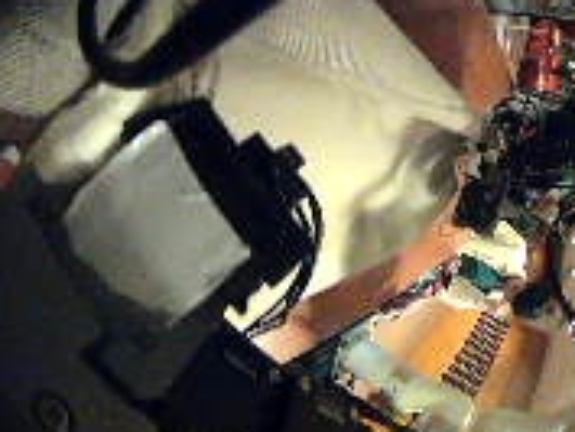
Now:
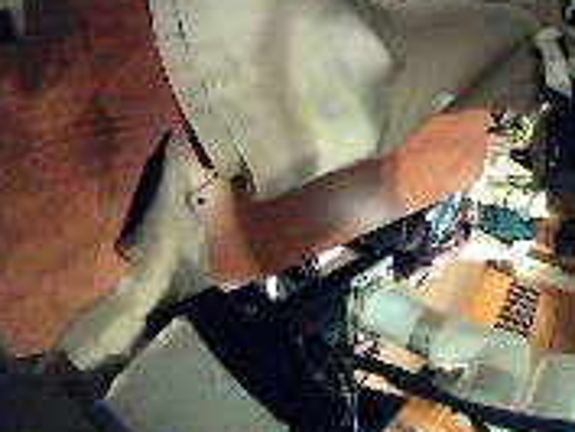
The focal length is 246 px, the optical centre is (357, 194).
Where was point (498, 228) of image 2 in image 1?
[476, 278]
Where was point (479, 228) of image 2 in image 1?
[459, 276]
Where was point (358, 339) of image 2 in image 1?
[339, 376]
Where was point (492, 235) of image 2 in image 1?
[469, 282]
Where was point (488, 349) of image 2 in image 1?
[442, 399]
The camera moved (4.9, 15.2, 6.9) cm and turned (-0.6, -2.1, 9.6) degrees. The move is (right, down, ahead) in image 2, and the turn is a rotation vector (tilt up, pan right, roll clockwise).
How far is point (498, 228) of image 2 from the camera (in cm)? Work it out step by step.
In image 1: (476, 278)
Lens distortion: too large to triangulate
Depth by eye ≈ 111.4 cm
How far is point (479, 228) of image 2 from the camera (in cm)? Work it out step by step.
In image 1: (459, 276)
Lens distortion: too large to triangulate
Depth by eye ≈ 117.3 cm
